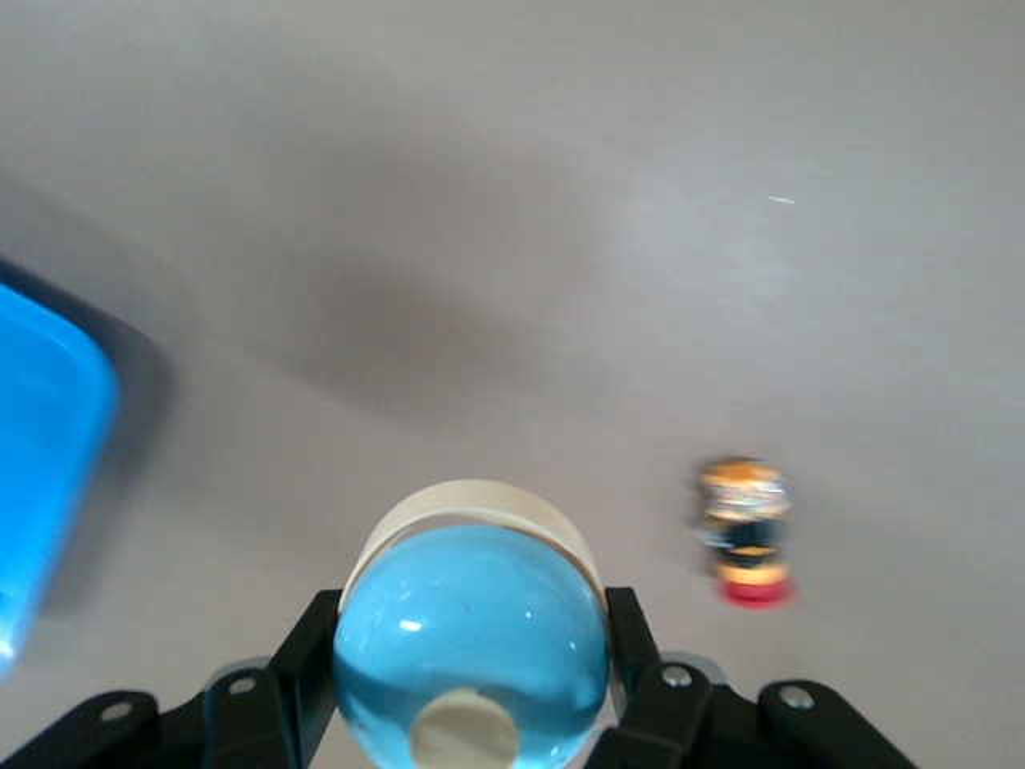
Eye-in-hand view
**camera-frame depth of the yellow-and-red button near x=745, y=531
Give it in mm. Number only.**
337

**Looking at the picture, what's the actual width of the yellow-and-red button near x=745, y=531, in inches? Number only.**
1.9

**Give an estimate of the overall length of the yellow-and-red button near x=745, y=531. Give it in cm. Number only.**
8.2

